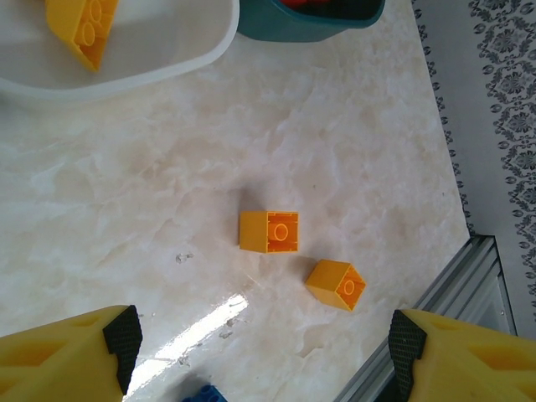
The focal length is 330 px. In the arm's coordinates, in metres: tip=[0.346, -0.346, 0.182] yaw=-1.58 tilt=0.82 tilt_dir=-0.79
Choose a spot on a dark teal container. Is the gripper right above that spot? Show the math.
Dark teal container: at (266, 20)
Where the gripper would land: (119, 270)
Offset right in the image ≈ 0.088 m
Offset up in the image ≈ 0.192 m
Image right, in the arm's axes = (cos(yaw), sin(yaw)) = (cos(-1.58), sin(-1.58)) = (-0.009, -1.000)
Image up, in the arm's axes = (-sin(yaw), cos(yaw)) = (1.000, -0.009)
Move = offset right × image right + offset up × image up = 0.088 × (-0.009, -1.000) + 0.192 × (1.000, -0.009) = (0.191, -0.090) m
New position = tip + move = (0.346, -0.346) + (0.191, -0.090) = (0.537, -0.436) m
Distance to move = √(0.191² + (-0.090)²) = 0.211 m
Lined up (within 0.02 m)? 0.211 ≥ 0.02, so no
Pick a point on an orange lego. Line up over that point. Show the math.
Orange lego: at (336, 284)
Where the gripper would land: (119, 270)
Offset right in the image ≈ 0.170 m
Offset up in the image ≈ -0.018 m
Image right, in the arm's axes = (cos(yaw), sin(yaw)) = (cos(-1.58), sin(-1.58)) = (-0.009, -1.000)
Image up, in the arm's axes = (-sin(yaw), cos(yaw)) = (1.000, -0.009)
Move = offset right × image right + offset up × image up = 0.170 × (-0.009, -1.000) + (-0.018) × (1.000, -0.009) = (-0.020, -0.170) m
New position = tip + move = (0.346, -0.346) + (-0.020, -0.170) = (0.326, -0.516) m
Distance to move = √((-0.020)² + (-0.170)²) = 0.171 m
Lined up to begin with (within 0.02 m)? 0.171 ≥ 0.02, so no
